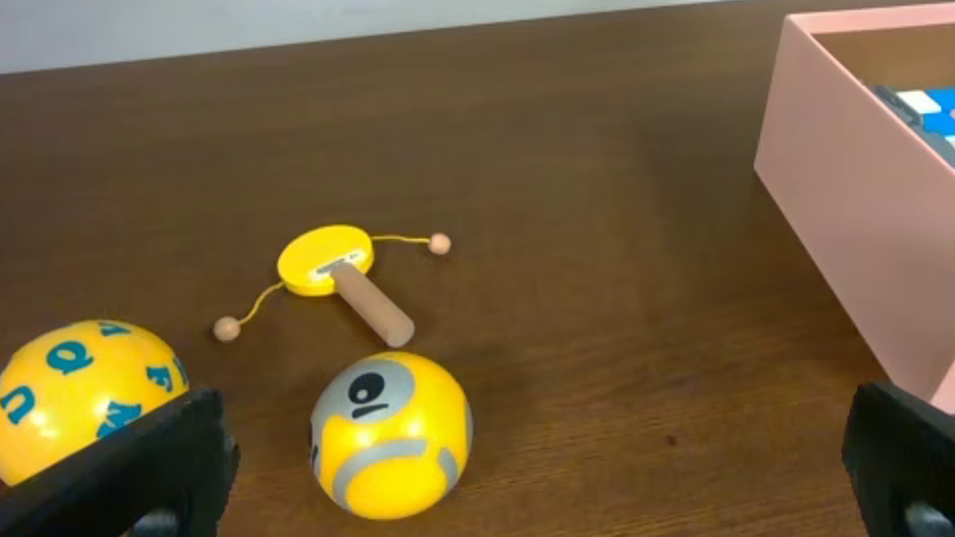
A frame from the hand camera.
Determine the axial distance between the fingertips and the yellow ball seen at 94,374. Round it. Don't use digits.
ten centimetres

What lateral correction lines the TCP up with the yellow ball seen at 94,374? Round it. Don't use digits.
left: sixteen centimetres

